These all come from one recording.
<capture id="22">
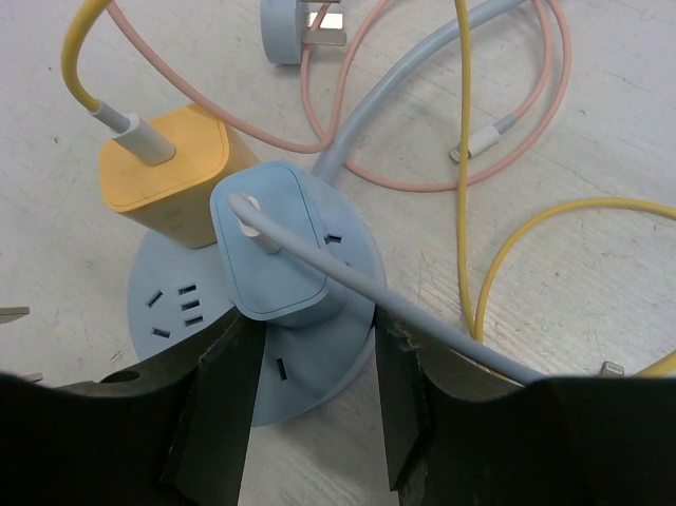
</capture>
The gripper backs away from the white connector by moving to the left.
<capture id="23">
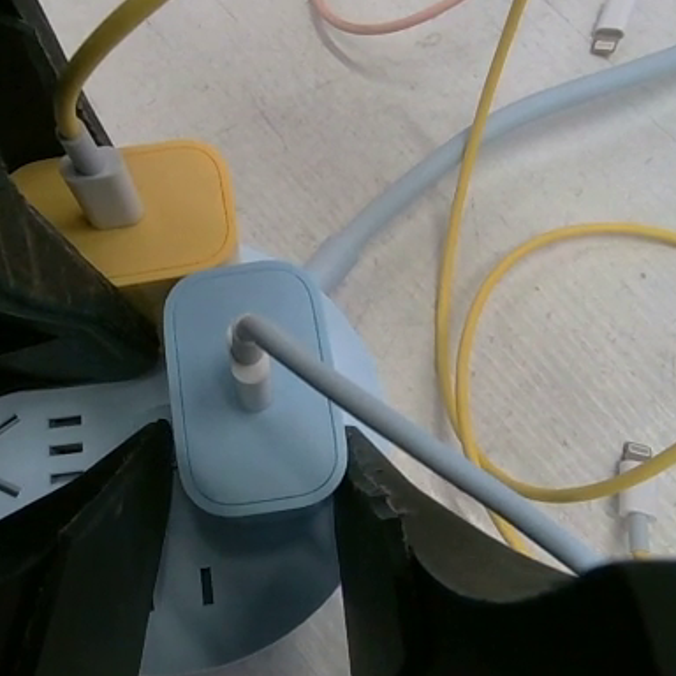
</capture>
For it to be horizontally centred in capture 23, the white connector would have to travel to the left.
